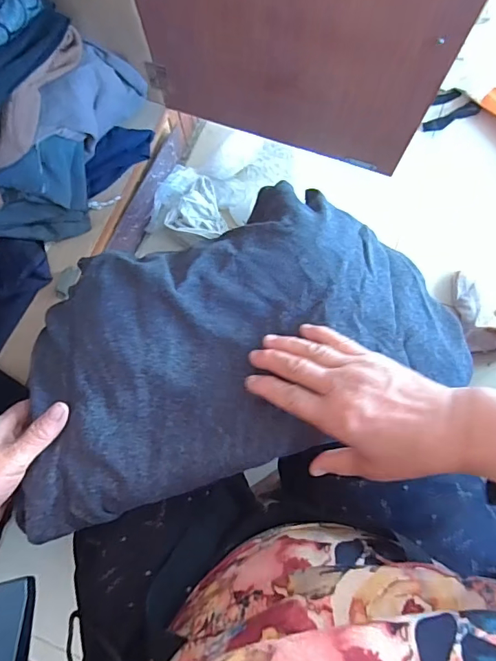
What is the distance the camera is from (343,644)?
0.233m

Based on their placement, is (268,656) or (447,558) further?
(447,558)

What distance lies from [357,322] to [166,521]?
0.230 m

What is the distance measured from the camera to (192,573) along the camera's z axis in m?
0.380

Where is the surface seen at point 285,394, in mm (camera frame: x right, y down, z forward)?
(28, 48, 341)

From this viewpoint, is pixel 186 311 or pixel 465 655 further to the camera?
pixel 186 311

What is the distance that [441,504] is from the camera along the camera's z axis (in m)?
0.378

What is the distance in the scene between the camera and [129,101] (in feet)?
2.444

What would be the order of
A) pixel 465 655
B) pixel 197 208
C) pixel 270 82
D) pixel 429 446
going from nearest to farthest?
pixel 465 655 → pixel 429 446 → pixel 270 82 → pixel 197 208

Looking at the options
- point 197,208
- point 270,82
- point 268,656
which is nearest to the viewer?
point 268,656

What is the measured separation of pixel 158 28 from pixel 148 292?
44.2cm

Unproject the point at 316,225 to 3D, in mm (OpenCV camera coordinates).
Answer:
(63, -97, 414)

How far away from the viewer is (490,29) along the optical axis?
0.871 meters

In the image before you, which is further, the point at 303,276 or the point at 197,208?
the point at 197,208

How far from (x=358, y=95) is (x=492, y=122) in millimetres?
520

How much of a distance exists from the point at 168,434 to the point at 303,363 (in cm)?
12.6

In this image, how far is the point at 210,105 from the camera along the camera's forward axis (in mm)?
745

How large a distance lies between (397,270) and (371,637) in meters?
0.298

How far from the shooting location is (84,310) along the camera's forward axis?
0.426 meters

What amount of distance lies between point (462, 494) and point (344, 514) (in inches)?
3.92

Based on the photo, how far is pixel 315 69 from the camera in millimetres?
589

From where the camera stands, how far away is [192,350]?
401 mm

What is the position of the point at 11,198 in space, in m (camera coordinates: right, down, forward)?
(-0.352, -0.197, 0.673)
